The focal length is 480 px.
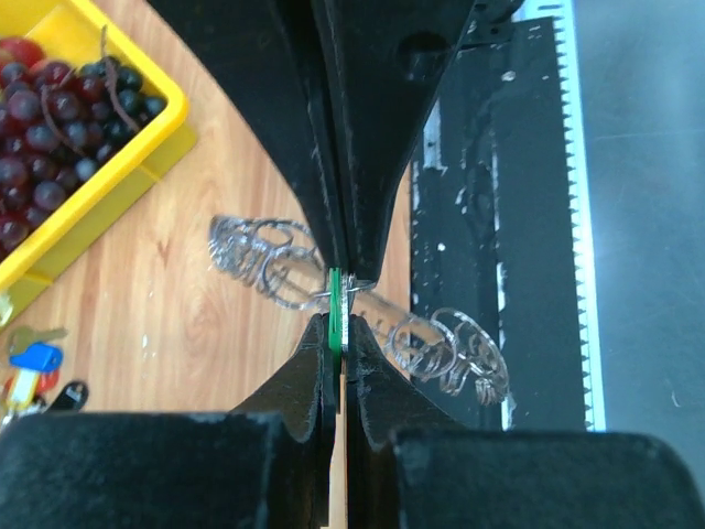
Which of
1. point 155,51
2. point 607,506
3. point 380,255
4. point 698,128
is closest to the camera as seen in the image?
point 607,506

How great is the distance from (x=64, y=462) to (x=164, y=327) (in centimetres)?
37.3

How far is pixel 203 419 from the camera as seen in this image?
3.5cm

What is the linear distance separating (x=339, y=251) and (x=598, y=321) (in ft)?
0.933

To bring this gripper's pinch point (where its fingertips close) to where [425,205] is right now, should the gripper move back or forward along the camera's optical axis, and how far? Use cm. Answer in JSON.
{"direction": "forward", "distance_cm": 22.4}

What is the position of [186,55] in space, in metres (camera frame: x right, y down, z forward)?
(-0.152, -0.191, 0.433)

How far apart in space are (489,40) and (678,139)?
162mm

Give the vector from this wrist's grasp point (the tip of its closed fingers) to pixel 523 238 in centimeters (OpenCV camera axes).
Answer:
(13.1, -3.8, 20.5)

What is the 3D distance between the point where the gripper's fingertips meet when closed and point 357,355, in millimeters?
41

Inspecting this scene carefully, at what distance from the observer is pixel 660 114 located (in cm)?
36.2

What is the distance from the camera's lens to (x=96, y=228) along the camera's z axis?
15.25 inches

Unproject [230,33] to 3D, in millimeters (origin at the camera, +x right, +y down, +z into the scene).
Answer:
(-18, -34, 69)

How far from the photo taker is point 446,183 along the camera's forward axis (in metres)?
0.374

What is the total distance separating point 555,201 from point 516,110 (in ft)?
0.261

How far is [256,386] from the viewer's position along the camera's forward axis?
1.182ft

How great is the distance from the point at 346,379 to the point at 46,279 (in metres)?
0.380

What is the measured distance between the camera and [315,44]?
75 mm

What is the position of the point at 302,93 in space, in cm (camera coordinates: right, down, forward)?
(-0.8, -2.8, 7.8)

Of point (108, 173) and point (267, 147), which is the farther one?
point (108, 173)

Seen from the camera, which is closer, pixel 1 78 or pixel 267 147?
pixel 267 147

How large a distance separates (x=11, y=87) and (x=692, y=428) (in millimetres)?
524

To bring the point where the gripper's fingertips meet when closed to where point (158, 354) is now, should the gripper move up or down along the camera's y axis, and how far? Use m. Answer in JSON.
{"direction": "down", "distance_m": 0.053}

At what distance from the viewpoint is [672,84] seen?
1.198 ft

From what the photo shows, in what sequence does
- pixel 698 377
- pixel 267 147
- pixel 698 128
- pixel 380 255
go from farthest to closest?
pixel 698 128
pixel 698 377
pixel 380 255
pixel 267 147

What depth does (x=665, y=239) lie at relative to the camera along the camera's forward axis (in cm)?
34.2

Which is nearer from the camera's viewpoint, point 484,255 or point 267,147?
point 267,147

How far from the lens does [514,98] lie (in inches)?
14.91
